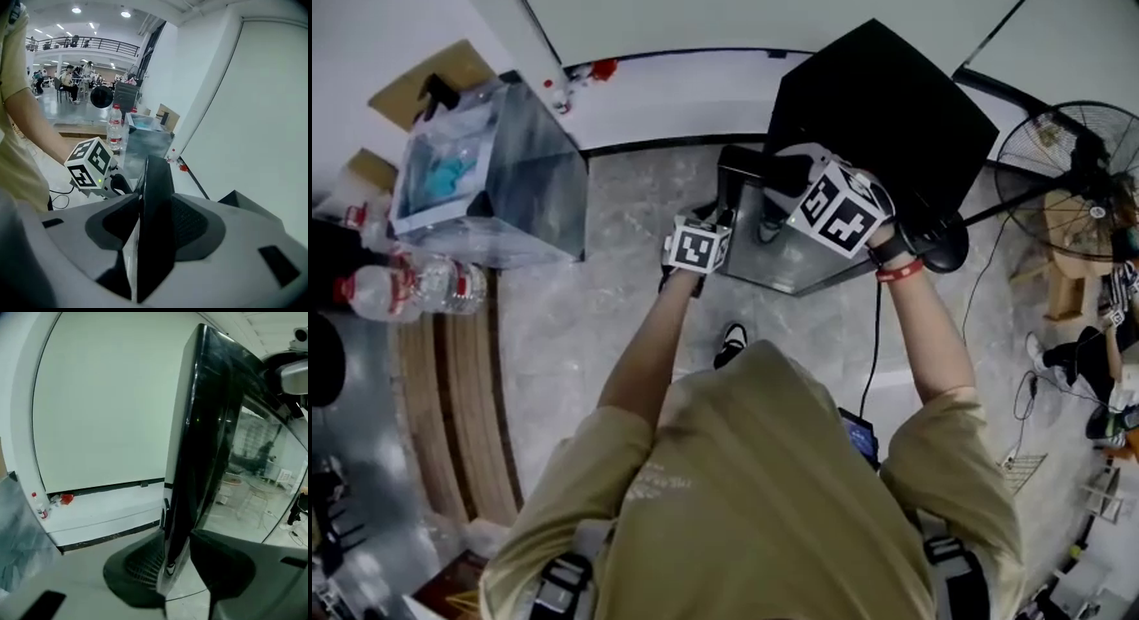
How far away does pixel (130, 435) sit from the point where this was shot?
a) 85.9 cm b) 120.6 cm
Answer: a
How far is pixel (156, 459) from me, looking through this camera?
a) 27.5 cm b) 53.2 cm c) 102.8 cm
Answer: c
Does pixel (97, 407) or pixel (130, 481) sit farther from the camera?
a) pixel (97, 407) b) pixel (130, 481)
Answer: b
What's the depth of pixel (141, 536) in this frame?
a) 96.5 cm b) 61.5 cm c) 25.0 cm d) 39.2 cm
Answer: a
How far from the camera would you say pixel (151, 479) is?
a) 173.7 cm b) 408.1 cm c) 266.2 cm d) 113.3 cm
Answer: d
